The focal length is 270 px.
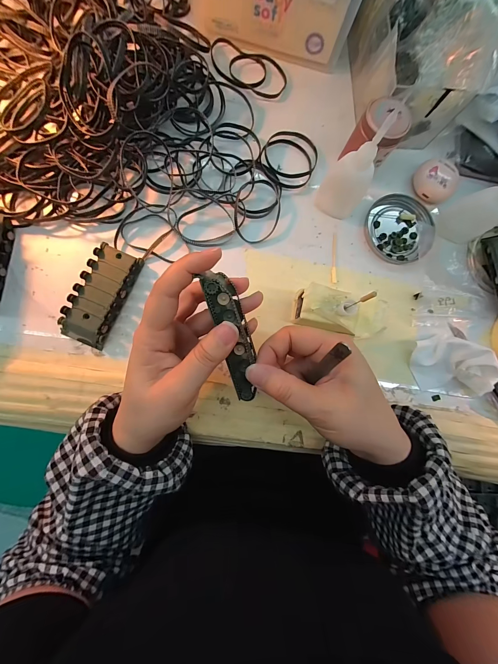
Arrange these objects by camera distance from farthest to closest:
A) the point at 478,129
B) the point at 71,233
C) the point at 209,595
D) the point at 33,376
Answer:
the point at 209,595 > the point at 478,129 > the point at 71,233 > the point at 33,376

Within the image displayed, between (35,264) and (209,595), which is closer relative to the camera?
(35,264)

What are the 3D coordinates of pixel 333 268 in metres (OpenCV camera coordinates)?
(0.093, -0.070, 0.293)

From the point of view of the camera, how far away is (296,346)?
0.652ft

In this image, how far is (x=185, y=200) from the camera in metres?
0.29

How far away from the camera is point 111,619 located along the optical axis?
304 mm

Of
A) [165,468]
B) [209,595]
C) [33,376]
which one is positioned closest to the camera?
[165,468]

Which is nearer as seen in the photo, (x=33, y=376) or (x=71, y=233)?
(x=33, y=376)

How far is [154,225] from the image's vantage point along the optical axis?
0.28 metres

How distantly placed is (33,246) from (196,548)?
43.4cm

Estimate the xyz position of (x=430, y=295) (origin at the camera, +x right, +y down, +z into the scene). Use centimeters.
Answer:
(19.5, -3.9, 28.6)

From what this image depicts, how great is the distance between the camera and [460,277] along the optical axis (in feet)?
0.97

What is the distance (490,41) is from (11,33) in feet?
1.50

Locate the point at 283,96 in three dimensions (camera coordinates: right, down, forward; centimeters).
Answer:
(4.0, -27.8, 31.5)

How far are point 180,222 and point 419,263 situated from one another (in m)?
0.26

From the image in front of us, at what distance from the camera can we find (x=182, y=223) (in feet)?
0.93

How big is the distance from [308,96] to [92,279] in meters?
0.33

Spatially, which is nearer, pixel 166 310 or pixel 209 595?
pixel 166 310

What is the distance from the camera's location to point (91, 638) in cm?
28.6

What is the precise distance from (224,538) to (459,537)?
0.995ft

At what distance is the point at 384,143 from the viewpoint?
0.821ft

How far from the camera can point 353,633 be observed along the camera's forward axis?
1.087 ft

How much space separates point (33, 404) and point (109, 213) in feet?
0.66
